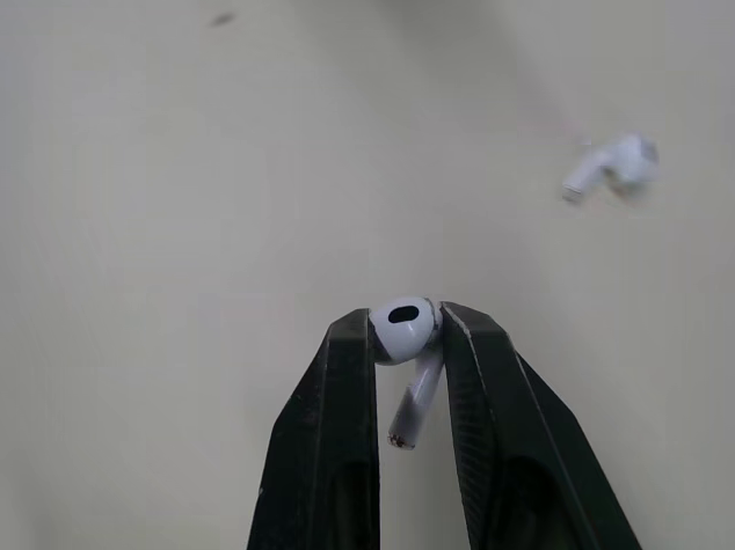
- Tell me the distance from the camera to the small white earbud at (404, 320). (Unit: centimeters) Number only.
= 8.8
- Please estimate how far the small white earbud at (404, 320) lies from the spot at pixel (451, 335). (Unit: centimeters) Number only.
= 1.1
- Give me the depth of the spot at pixel (422, 319). (Unit: centimeters) Number only.
= 8.9
- depth from camera for the spot at pixel (599, 207)
(Unit: centimeters) Number only.
= 15.0
